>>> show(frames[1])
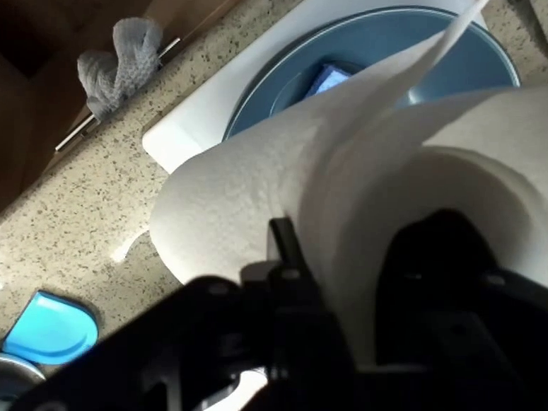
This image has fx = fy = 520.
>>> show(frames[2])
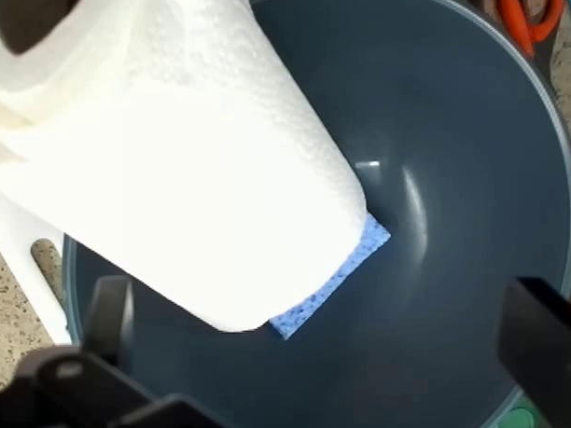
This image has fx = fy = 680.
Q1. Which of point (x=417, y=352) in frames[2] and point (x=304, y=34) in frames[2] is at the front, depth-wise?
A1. Point (x=304, y=34) in frames[2].

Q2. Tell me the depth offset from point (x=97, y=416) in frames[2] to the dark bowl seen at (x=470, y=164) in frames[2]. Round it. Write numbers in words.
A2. Thirty-six centimetres.

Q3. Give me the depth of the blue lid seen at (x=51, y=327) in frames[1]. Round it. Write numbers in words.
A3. Sixty-four centimetres.

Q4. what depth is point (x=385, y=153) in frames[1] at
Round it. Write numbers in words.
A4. Sixteen centimetres.

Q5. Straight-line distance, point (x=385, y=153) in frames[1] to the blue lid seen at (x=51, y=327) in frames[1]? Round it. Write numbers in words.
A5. Sixty centimetres.

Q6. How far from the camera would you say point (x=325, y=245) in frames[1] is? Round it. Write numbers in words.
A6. Sixteen centimetres.

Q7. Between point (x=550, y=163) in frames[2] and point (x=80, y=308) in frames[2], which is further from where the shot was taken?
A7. Point (x=550, y=163) in frames[2].

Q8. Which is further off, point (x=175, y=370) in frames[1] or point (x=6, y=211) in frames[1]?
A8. Point (x=6, y=211) in frames[1].

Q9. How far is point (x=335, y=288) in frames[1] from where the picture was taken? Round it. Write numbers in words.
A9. Fifteen centimetres.

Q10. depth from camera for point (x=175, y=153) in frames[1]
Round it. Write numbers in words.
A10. Fifty-six centimetres.

